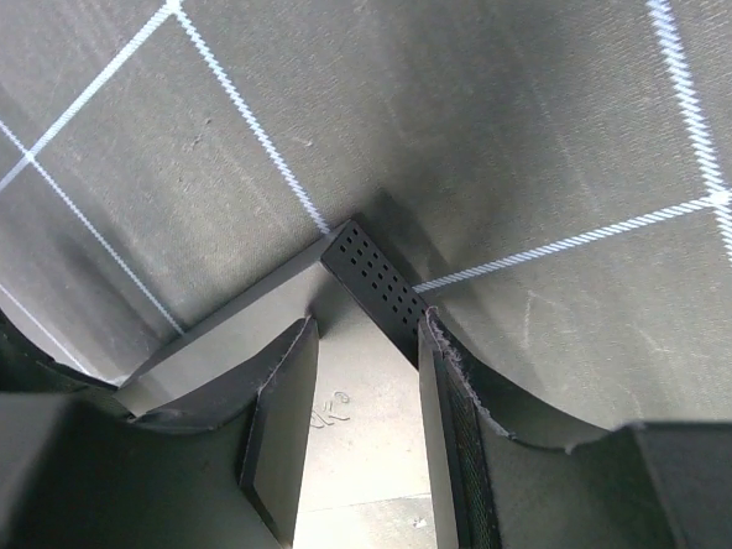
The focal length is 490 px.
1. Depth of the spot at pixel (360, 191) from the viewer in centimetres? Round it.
15 cm
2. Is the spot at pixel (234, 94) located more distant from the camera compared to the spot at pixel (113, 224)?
no
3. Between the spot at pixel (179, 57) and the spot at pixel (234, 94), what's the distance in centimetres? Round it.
2 cm
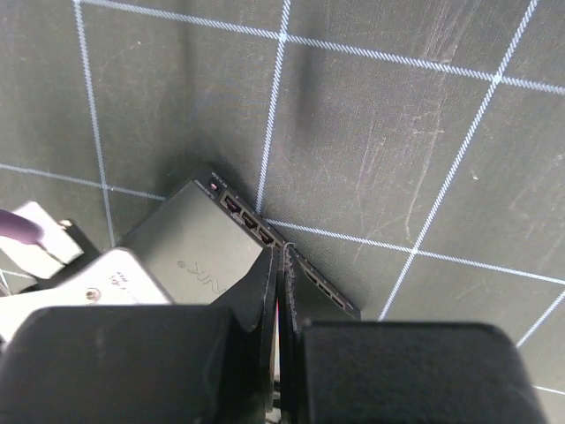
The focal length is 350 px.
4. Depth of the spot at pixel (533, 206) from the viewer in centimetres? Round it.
19 cm
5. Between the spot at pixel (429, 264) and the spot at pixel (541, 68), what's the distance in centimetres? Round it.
12 cm
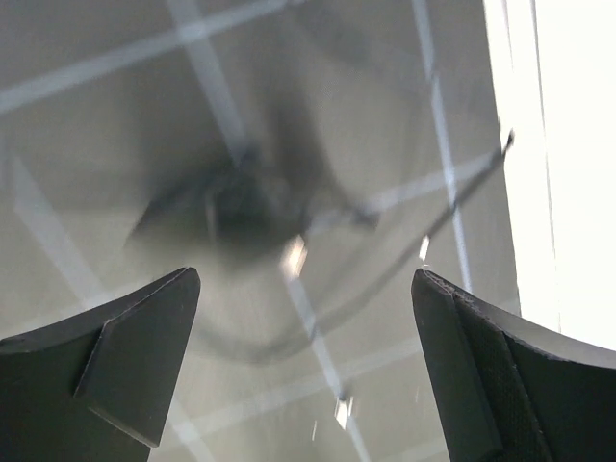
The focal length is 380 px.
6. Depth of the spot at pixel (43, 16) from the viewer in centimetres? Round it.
16 cm
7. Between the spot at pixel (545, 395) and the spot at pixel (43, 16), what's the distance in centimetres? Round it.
22 cm
